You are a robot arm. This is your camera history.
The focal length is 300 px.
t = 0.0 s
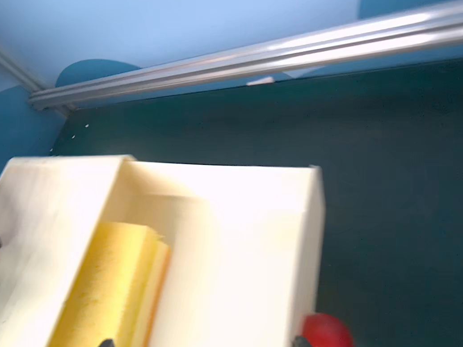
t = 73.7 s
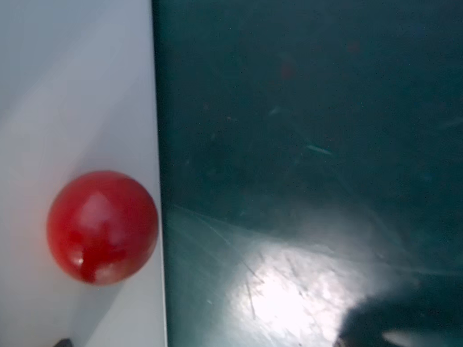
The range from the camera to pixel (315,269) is 10cm.
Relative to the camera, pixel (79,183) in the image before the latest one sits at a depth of 26cm.
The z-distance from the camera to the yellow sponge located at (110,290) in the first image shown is 22cm.
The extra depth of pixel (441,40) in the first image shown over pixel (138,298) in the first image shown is 15cm.
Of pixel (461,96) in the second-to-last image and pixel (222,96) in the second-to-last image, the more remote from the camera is pixel (222,96) in the second-to-last image.
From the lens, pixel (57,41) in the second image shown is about 8cm away.
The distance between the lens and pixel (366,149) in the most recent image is 8cm.
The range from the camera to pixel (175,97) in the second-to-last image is 65cm.
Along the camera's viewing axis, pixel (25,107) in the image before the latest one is 74cm out.
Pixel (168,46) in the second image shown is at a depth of 11cm.
